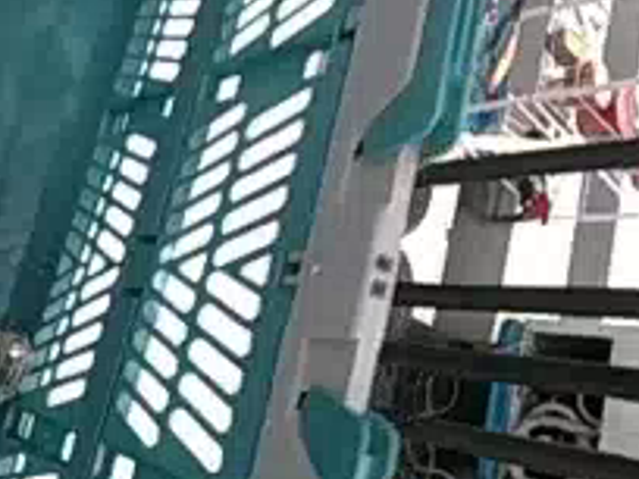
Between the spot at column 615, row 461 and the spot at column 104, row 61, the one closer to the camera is the spot at column 104, row 61.
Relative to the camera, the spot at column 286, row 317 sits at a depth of 22.6 centimetres.
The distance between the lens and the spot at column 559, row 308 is 150.1 centimetres.
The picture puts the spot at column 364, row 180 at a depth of 22.3 centimetres.
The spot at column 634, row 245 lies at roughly 307.4 centimetres from the camera.
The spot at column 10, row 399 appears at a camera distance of 33.9 centimetres.
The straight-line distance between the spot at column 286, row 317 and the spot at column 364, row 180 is 5.1 centimetres.
